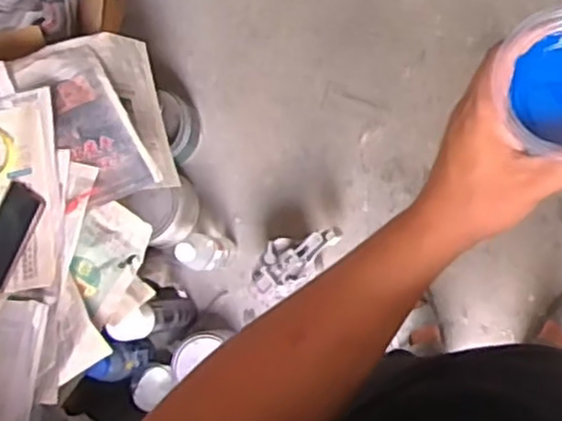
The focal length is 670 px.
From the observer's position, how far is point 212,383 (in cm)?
39.3

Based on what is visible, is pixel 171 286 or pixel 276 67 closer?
pixel 171 286

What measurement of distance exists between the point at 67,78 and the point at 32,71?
0.180 ft

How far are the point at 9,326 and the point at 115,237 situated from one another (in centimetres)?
20.0

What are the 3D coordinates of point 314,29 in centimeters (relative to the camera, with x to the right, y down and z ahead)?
(7.2, -38.5, 142.9)

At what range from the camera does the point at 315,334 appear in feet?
1.30

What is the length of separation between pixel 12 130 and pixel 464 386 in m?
0.91

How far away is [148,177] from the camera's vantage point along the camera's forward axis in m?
1.10

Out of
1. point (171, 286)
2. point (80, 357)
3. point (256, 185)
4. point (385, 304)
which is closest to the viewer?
point (385, 304)

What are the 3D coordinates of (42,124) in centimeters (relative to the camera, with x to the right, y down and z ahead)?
(-35.5, -13.1, 108.3)

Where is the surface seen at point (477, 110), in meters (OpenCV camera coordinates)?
(0.114, -0.058, 0.377)

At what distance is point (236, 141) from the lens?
1.43 metres

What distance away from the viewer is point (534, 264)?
50.77 inches

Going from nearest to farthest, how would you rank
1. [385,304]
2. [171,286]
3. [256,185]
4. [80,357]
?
[385,304] → [80,357] → [171,286] → [256,185]

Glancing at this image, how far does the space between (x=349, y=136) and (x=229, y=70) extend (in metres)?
0.29

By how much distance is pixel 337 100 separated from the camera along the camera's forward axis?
140.6cm

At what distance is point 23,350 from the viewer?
3.448 feet

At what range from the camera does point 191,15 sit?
148.9 centimetres

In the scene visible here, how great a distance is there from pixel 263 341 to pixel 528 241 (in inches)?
40.66

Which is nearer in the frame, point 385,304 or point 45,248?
point 385,304

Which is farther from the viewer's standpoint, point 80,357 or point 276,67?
point 276,67

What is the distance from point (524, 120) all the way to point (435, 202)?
0.07 metres

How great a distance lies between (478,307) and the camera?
4.253 ft
